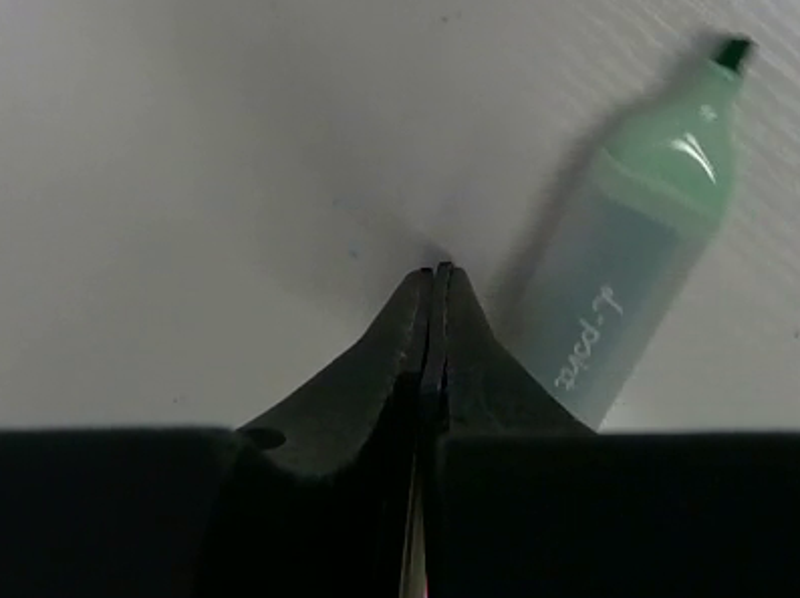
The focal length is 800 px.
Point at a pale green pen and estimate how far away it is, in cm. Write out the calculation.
Location: (643, 216)
Edge pixels: (583, 181), (702, 253)
Size in the image = √((702 − 583)² + (253 − 181)²) = 139 px
Physical size ≈ 2.5 cm
Depth = focal length × physical size / size in the image = 800 × 2.5 / 139 = 14.4 cm
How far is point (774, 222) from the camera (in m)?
0.14
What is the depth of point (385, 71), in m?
0.14
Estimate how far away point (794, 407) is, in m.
0.15
